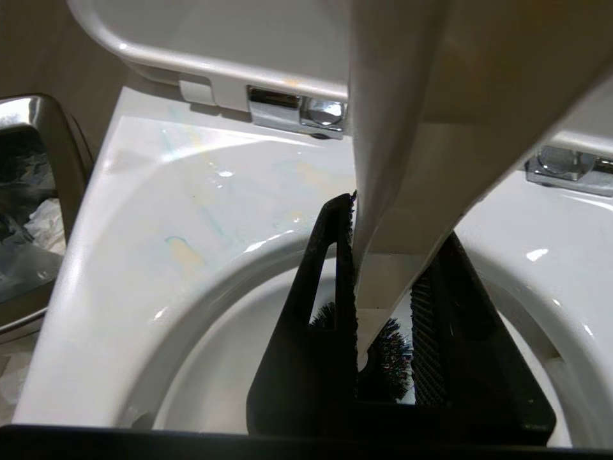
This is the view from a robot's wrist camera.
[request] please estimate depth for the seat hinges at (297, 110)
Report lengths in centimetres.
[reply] 24.1
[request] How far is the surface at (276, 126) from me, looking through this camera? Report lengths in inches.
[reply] 10.0
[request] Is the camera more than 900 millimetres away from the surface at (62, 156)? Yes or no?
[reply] no
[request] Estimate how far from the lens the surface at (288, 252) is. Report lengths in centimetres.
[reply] 25.4
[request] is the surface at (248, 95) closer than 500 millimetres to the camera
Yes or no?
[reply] yes
